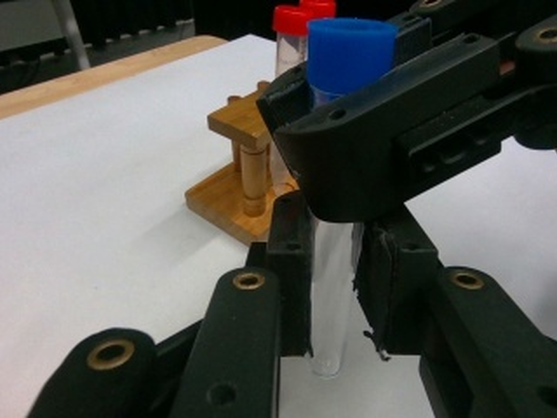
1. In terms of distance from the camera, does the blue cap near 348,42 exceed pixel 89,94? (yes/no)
no
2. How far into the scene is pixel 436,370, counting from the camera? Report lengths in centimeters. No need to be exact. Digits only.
7
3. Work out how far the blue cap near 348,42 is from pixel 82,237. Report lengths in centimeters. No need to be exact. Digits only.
24
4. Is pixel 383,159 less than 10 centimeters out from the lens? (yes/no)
yes
